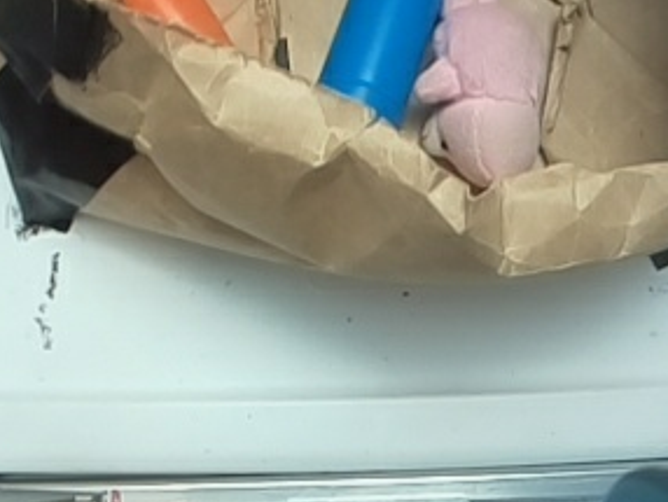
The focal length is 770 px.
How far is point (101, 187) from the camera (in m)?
0.241
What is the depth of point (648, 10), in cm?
29.1
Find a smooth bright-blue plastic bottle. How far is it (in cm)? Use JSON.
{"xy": [388, 22], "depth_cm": 26.2}
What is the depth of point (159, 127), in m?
0.186
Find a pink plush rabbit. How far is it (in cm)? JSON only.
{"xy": [486, 80], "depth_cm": 26.3}
